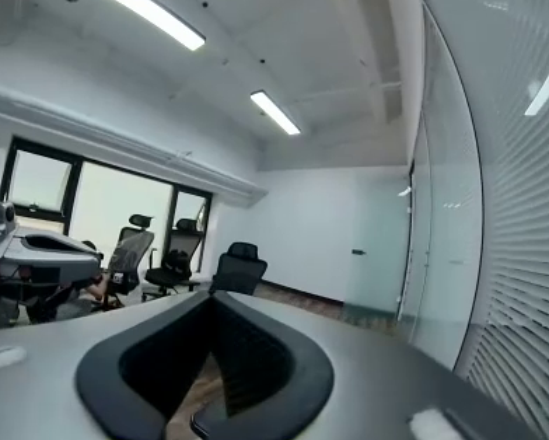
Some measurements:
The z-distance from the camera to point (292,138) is 4.38 meters.
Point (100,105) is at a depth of 1.70 meters.
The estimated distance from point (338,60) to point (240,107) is 1.77 meters.
